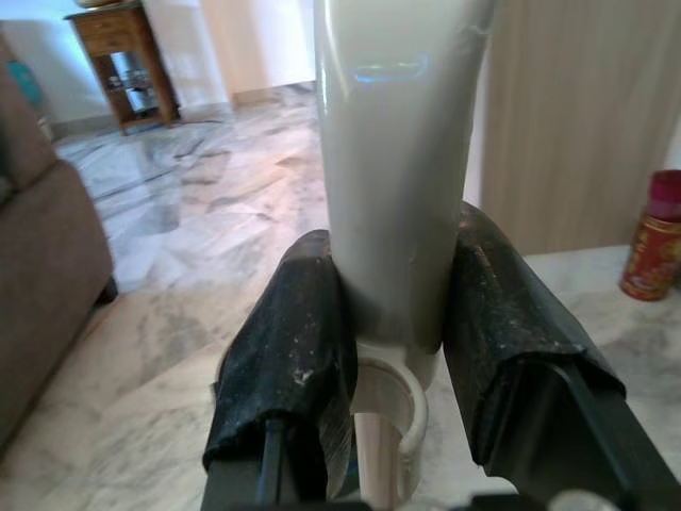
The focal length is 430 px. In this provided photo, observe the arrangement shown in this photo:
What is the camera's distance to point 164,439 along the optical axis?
3.015 ft

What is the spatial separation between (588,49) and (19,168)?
4.112ft

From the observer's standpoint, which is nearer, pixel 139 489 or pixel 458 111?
pixel 458 111

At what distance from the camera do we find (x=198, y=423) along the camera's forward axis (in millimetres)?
936

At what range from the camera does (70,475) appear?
886mm

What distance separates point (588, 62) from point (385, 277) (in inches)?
41.17

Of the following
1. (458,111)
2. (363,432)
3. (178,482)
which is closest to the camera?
(458,111)

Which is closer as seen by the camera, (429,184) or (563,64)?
(429,184)

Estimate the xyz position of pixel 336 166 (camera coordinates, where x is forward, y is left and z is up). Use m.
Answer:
(0.064, 0.001, 0.013)

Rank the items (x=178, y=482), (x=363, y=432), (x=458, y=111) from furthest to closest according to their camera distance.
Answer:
(x=178, y=482)
(x=363, y=432)
(x=458, y=111)

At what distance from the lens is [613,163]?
40.59 inches

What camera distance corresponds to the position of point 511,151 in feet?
3.315

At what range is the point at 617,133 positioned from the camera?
0.984m

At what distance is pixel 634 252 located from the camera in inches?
39.13

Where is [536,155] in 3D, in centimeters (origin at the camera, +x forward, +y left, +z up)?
(101.8, -45.2, 22.4)

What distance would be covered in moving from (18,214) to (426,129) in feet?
3.674

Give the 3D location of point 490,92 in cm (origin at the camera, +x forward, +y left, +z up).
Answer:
(93.0, -31.2, 34.2)

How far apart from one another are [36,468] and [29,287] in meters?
0.382

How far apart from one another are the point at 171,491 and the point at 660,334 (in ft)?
3.507

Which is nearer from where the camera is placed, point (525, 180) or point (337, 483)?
point (337, 483)

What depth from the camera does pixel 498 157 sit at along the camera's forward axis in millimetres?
1020

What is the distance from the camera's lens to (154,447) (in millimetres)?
907

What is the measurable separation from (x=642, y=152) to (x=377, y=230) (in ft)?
3.922
